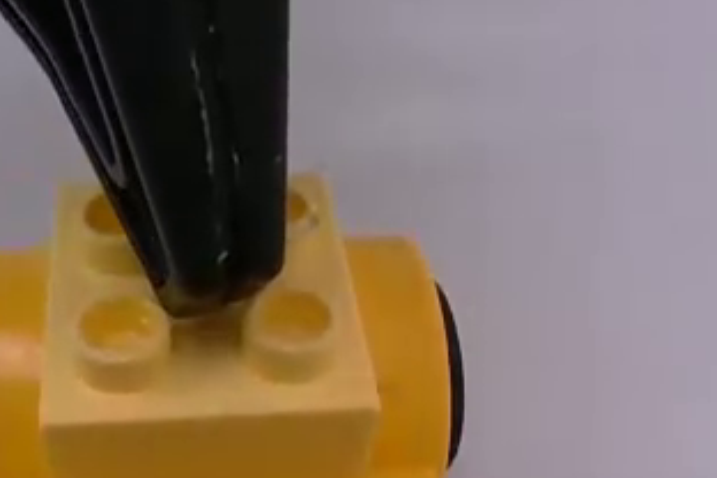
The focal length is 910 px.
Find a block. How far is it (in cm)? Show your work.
Location: (235, 417)
Edge pixels: (44, 359), (365, 346)
Size in pixels = sqrt((365 - 44)**2 + (359 - 346)**2) = 321 px
Real size ~ 3.0 cm
Distance = focal length * real size / size in pixels = 910 * 3.0 / 321 = 8.5 cm
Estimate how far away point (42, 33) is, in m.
0.084
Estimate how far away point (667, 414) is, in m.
0.132
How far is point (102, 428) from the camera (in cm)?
8.2
